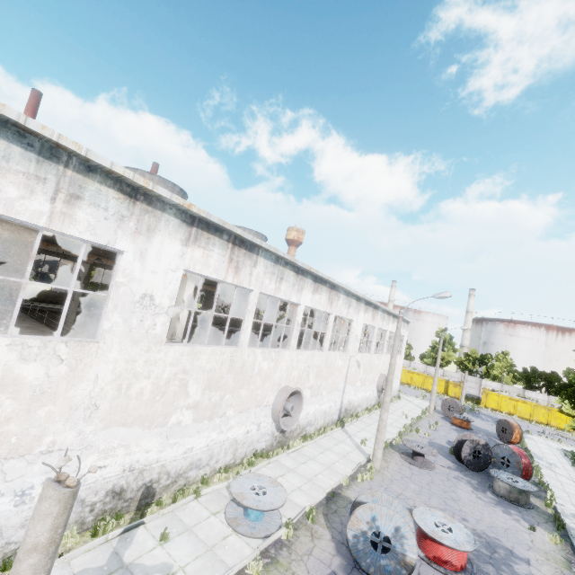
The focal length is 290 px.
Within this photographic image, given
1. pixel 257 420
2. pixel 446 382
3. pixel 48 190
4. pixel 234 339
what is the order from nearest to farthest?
1. pixel 48 190
2. pixel 257 420
3. pixel 234 339
4. pixel 446 382

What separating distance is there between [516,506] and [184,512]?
16.8m

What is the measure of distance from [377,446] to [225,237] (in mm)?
13975

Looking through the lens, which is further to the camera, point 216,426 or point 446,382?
point 446,382

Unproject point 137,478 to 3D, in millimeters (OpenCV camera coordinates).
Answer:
(-4870, 6179, 9305)

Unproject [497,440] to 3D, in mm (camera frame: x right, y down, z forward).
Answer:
(19542, 14269, 26781)

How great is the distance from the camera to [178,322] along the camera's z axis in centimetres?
1329

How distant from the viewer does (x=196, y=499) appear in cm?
1050

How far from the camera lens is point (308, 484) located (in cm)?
1296

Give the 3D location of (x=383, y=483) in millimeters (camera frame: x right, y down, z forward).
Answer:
(4808, 9863, 14445)

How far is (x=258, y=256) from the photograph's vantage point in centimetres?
1282

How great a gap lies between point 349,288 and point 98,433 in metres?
15.9

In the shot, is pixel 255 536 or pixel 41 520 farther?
pixel 255 536

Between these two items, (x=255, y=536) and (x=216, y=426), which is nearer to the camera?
(x=255, y=536)

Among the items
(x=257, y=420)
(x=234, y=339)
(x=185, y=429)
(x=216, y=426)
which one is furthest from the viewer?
(x=234, y=339)

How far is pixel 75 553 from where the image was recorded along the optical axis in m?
7.39

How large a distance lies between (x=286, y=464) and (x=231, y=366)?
627cm

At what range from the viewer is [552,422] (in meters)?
38.8

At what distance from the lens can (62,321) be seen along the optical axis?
7.35m

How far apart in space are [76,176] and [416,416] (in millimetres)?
32380

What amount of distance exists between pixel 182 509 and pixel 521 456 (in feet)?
65.0

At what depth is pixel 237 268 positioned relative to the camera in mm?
11875

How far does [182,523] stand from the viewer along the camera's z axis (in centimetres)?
925
